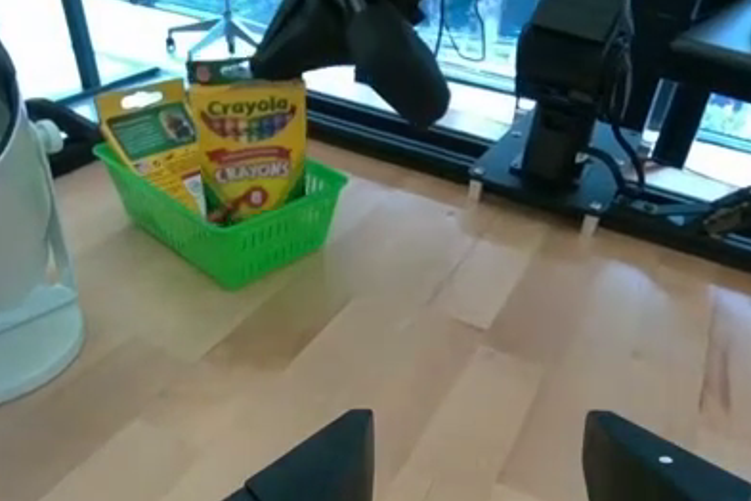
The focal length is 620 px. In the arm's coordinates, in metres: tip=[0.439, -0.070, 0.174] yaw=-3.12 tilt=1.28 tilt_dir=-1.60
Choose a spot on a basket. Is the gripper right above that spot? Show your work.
Basket: at (237, 251)
Spot straight below the gripper: below the picture
Offset right in the picture ≈ -0.109 m
Offset up in the picture ≈ 0.271 m
Picture right, in the arm's axes = (cos(yaw), sin(yaw)) = (cos(-3.12), sin(-3.12)) = (-1.000, -0.022)
Picture up, in the arm's axes = (-sin(yaw), cos(yaw)) = (0.022, -1.000)
Move = offset right × picture right + offset up × picture up = -0.109 × (-1.000, -0.022) + 0.271 × (0.022, -1.000) = (0.115, -0.269) m
Target = tip + move = (0.439, -0.070) + (0.115, -0.269) = (0.554, -0.339) m
Distance to move = √(0.115² + (-0.269)²) = 0.293 m
Lined up (within 0.02 m)? 0.293 ≥ 0.02, so no
